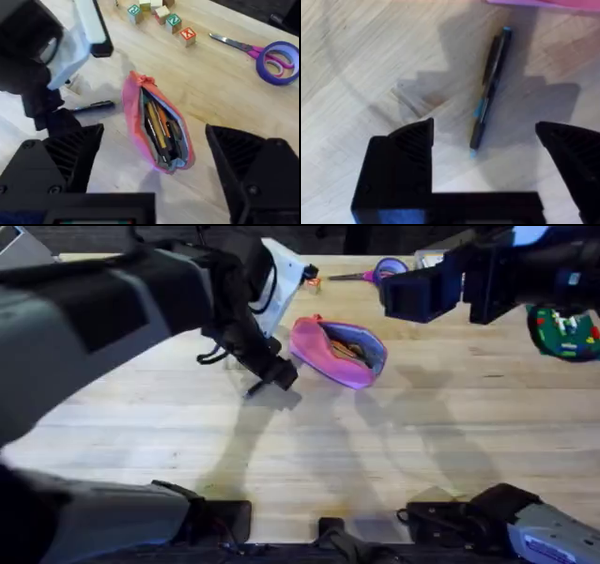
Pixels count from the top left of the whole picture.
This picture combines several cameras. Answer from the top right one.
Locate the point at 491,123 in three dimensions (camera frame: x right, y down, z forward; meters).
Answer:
(0.045, 0.012, 0.257)

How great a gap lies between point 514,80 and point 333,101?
197 millimetres

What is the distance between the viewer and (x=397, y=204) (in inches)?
4.00

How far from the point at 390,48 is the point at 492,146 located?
6.20 inches

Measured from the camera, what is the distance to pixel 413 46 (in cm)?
22.5

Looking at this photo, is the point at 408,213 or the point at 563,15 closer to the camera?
the point at 408,213

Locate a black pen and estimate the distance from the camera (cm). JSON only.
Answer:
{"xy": [488, 87], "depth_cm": 23.4}

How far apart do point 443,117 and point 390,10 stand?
4.77 inches

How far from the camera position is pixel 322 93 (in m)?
0.242

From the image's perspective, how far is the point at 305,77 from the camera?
0.235 metres

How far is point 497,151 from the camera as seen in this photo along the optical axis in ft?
0.890

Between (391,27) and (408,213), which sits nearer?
(408,213)

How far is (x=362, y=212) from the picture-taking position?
4.07 inches

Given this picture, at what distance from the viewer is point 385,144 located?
0.487ft

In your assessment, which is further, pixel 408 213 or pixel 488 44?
pixel 488 44

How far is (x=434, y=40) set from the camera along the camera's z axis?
8.78 inches

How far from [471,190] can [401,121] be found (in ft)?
0.426

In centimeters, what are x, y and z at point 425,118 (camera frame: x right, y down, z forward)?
(-2.9, 0.7, 25.4)
